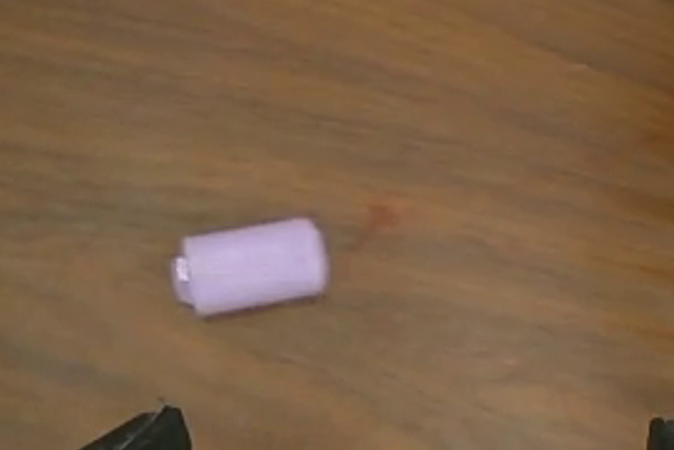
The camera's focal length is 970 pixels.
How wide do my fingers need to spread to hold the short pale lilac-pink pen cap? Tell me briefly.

0.9 inches, roughly.

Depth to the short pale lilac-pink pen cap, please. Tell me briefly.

It's 11.1 inches away.

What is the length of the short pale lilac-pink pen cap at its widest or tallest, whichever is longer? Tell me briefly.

About 1.7 inches, I think.

